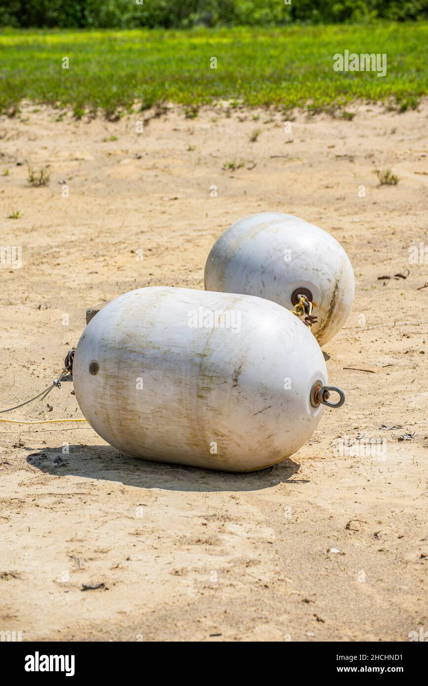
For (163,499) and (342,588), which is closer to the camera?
(342,588)

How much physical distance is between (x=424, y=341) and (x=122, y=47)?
138 feet

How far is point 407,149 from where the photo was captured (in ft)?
95.5

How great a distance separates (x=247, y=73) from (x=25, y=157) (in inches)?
404

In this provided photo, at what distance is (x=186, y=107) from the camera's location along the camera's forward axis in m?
33.6

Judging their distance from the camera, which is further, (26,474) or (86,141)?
(86,141)

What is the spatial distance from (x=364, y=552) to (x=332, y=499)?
4.26ft

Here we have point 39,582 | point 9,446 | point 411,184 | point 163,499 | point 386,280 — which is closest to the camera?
point 39,582

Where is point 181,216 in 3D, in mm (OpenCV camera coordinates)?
(-521, -2016, 25594)

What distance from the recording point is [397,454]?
1193cm

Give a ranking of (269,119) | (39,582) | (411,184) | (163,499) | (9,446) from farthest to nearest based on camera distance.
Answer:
(269,119) → (411,184) → (9,446) → (163,499) → (39,582)

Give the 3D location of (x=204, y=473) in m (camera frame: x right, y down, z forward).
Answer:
(-0.07, 0.91, 11.15)

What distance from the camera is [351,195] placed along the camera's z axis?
2642cm

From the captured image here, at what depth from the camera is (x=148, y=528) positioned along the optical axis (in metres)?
9.53

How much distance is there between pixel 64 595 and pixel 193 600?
680 millimetres

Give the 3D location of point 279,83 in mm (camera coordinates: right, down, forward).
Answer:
(1491, -5946, 36625)

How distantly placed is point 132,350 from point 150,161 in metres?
19.5

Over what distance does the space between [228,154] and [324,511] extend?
66.4 ft

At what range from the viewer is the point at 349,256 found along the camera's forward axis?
73.5 ft

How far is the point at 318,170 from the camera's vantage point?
28.2 meters

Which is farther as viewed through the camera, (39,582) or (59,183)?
(59,183)

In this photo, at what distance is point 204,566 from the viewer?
8852 millimetres
